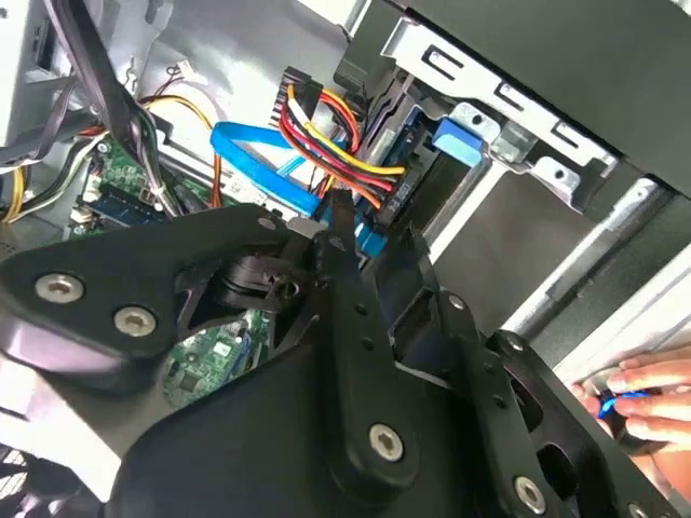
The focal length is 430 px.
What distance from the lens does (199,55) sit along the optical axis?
0.277 m

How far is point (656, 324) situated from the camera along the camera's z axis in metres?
0.369

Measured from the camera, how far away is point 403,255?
0.141 metres

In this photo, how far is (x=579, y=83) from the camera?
0.121 metres

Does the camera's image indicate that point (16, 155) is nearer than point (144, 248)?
No

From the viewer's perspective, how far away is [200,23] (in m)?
0.268

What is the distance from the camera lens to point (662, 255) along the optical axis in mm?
143

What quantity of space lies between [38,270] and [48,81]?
0.192m

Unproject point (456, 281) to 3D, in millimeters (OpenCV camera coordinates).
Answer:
(72, 15, 273)

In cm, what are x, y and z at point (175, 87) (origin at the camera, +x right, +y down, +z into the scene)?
(-11.1, -11.2, 28.2)

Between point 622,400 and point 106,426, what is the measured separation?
1.385ft

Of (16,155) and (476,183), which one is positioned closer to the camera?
(476,183)

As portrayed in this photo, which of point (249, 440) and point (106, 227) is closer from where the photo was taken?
point (249, 440)

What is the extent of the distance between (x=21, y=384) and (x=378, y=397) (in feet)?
0.176

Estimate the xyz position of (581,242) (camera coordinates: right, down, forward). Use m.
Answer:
(0.084, -0.005, 0.151)

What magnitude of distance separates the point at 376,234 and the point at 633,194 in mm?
86

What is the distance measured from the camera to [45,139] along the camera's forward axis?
0.707 ft

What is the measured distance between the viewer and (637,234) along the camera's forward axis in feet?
0.462

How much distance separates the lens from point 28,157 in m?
0.219

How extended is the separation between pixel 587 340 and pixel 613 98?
0.287 feet

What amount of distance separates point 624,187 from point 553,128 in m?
0.032

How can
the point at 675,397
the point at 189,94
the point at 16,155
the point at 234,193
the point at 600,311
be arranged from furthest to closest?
the point at 675,397 > the point at 189,94 > the point at 234,193 > the point at 16,155 > the point at 600,311

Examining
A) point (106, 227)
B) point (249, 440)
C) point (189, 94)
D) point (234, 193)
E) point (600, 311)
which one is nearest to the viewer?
point (249, 440)
